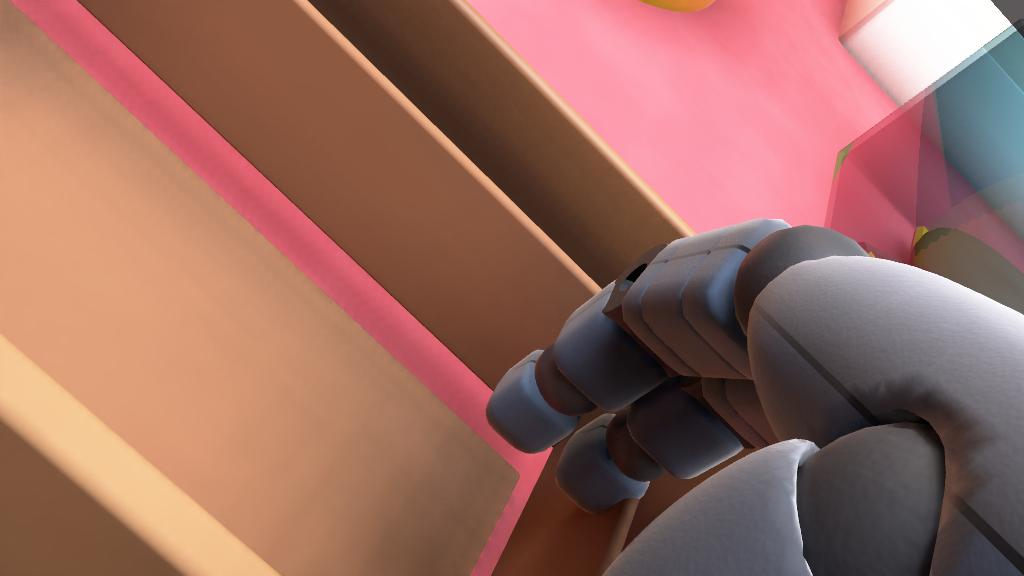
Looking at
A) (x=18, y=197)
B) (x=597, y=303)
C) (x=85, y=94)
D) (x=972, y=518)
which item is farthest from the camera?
(x=85, y=94)

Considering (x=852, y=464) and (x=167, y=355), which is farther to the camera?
(x=167, y=355)

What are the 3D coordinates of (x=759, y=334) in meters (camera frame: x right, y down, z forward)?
(0.027, 0.005, 0.100)

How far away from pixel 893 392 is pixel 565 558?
11.2 cm

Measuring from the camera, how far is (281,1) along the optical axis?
7.70 inches

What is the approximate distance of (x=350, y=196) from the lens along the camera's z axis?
0.22m

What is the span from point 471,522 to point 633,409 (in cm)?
7.7

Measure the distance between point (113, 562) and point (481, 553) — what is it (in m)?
0.13

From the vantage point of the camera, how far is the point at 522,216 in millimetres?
203

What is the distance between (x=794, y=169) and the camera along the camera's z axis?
1.655 ft

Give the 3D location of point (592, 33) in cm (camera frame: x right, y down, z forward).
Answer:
(3.8, -12.0, 43.4)

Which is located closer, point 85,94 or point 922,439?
point 922,439

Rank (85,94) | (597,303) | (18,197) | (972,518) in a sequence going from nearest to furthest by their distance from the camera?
(972,518) → (597,303) → (18,197) → (85,94)

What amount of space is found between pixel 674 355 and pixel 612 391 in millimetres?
20

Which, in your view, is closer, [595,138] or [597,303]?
[597,303]

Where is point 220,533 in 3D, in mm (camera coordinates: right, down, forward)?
(-36, 30, 113)

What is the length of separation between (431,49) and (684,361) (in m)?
0.10

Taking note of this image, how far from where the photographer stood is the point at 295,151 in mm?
215

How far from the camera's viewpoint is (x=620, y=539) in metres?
0.17

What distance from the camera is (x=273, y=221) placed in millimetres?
246

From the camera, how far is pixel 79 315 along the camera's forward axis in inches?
7.59

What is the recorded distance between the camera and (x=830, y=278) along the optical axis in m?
0.10
